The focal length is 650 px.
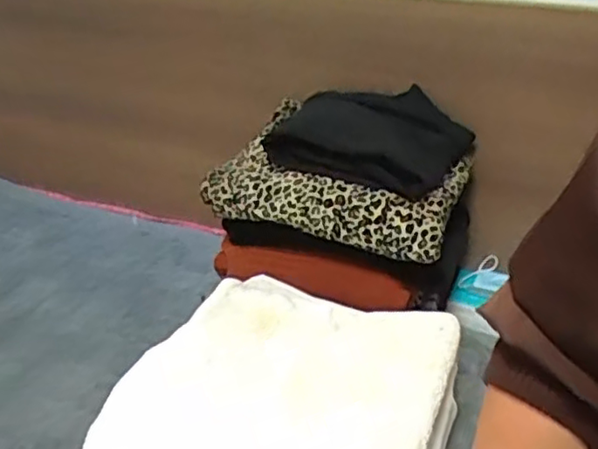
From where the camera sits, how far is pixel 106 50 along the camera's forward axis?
3.213 feet

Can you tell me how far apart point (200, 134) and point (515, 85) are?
1.886ft

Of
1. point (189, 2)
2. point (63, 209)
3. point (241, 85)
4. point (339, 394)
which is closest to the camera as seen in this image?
point (339, 394)

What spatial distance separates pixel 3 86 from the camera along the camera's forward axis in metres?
1.236

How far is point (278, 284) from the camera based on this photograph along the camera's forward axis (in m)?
0.805

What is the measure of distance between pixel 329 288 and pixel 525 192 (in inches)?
12.77

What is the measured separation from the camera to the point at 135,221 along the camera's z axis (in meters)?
1.249

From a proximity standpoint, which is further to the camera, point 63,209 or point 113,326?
point 63,209

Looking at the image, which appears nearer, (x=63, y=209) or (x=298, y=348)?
(x=298, y=348)

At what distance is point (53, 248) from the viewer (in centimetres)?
114.8

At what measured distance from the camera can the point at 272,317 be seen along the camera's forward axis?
735 mm

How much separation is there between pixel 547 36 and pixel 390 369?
1.686 ft

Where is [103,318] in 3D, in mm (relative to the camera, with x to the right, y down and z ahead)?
(-288, 138, 959)

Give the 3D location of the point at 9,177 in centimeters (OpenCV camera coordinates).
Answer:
(-63.6, -10.3, 143.1)

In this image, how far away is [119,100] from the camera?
111.7cm

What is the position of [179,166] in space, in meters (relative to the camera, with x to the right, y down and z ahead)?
(-0.238, -0.116, 1.295)

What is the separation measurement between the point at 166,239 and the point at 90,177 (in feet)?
0.751

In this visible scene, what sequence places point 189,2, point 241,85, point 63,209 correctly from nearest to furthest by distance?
point 189,2, point 241,85, point 63,209

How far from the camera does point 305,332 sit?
714 millimetres

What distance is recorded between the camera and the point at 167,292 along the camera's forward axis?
3.337 feet

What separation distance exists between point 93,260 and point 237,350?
1.746ft

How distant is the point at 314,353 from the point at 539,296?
360 millimetres

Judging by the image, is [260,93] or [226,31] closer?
[226,31]
